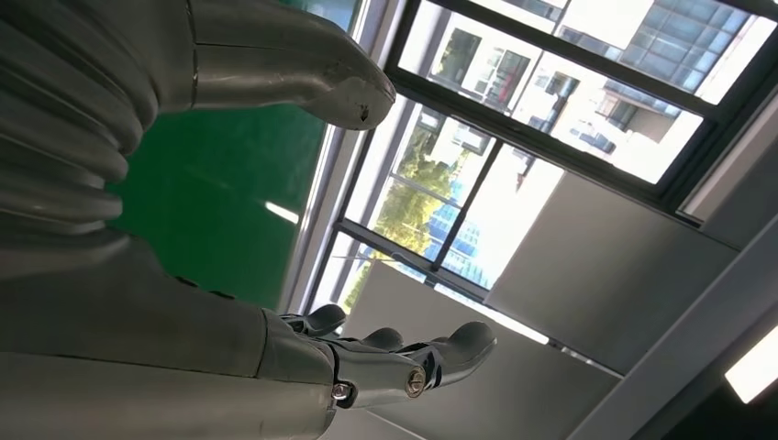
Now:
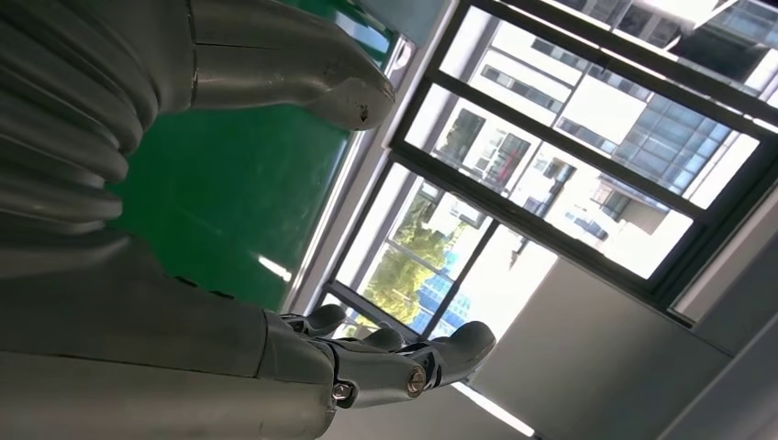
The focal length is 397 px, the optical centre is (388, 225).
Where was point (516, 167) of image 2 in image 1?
[516, 86]
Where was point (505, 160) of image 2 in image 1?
[504, 80]
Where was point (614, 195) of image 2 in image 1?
[620, 105]
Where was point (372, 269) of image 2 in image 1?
[379, 207]
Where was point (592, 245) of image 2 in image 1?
[599, 156]
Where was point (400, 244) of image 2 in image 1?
[405, 177]
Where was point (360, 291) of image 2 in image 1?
[370, 227]
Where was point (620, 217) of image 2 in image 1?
[627, 128]
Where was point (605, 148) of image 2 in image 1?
[609, 54]
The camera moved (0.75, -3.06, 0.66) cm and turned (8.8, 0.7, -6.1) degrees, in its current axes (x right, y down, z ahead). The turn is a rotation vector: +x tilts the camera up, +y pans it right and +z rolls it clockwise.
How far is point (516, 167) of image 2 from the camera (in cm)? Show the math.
Same point in image 1: (516, 86)
Lens distortion: small
With the camera's turn undone = (516, 86) rotated by (-8.8, -0.7, 6.1) degrees = (516, 165)
Parallax in y = 165 − 167 = -2 px, too small to triangulate
Depth ≈ 294.0 cm
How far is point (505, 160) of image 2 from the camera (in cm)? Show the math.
Same point in image 1: (504, 80)
Lens distortion: small
With the camera's turn undone = (504, 80) rotated by (-8.8, -0.7, 6.1) degrees = (505, 158)
Parallax in y = 158 − 160 = -2 px, too small to triangulate
Depth ≈ 296.2 cm
